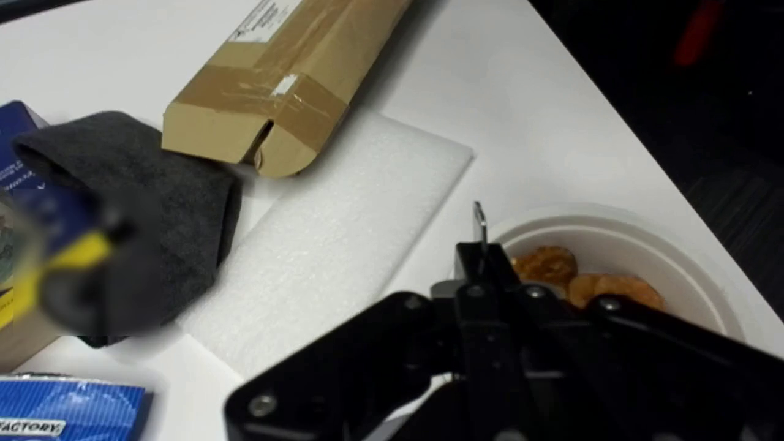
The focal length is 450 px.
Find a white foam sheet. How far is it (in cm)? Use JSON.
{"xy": [316, 258], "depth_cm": 32.7}
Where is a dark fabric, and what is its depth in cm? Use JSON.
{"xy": [169, 192], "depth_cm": 33.6}
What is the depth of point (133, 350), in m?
0.318
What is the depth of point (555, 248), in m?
0.269
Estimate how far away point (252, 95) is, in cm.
35.7
